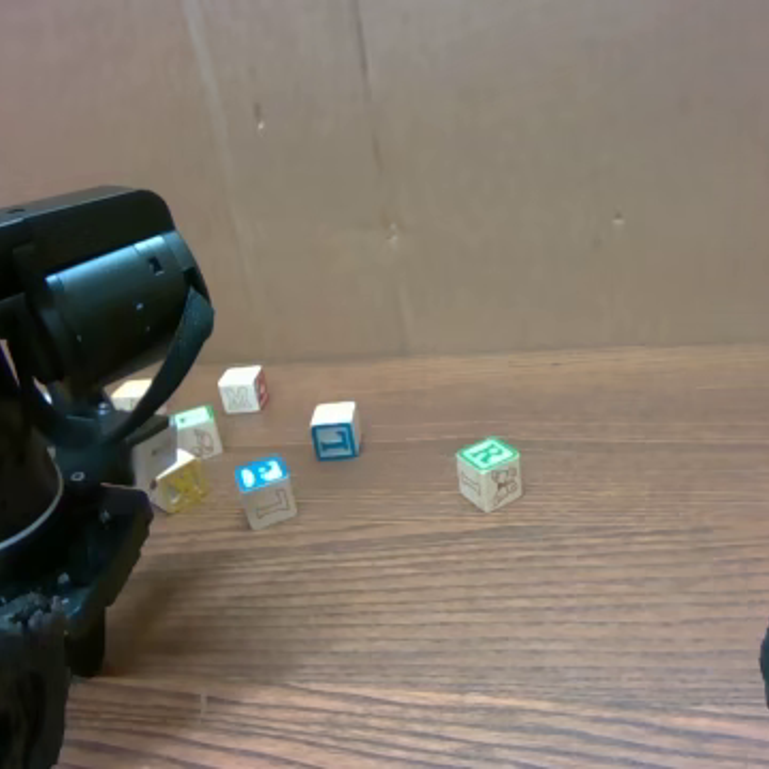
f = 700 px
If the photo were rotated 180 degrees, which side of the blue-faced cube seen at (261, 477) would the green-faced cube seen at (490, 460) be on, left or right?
left
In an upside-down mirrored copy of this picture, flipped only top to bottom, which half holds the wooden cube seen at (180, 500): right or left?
left
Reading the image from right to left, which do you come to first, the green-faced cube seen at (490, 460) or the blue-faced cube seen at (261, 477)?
the green-faced cube
